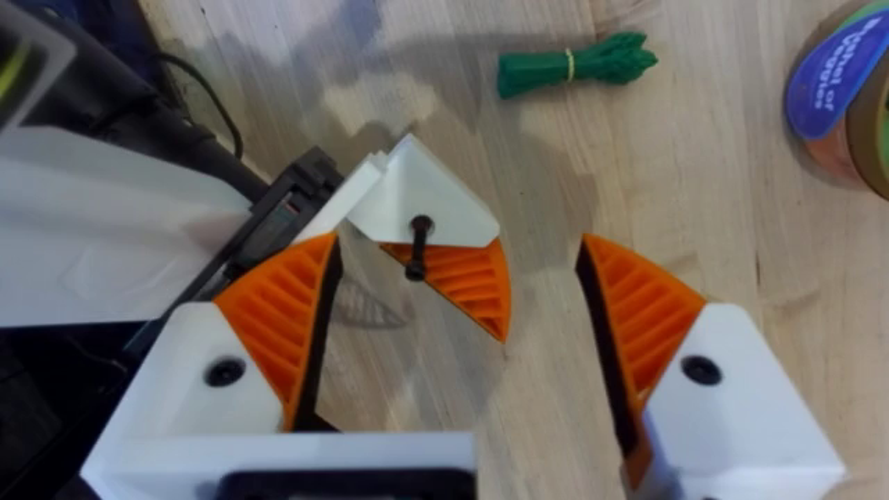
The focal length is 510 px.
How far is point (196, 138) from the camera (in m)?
0.200
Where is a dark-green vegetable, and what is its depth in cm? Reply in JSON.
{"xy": [577, 67], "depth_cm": 33.3}
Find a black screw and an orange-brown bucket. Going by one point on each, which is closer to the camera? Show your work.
Black screw: at (417, 243), depth ≈ 20.1 cm
Orange-brown bucket: at (841, 97), depth ≈ 29.5 cm
Depths: 20.1 < 29.5
Answer: black screw
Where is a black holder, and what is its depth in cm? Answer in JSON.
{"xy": [285, 209], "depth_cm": 18.6}
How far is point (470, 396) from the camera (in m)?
0.445
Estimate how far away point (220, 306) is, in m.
0.138
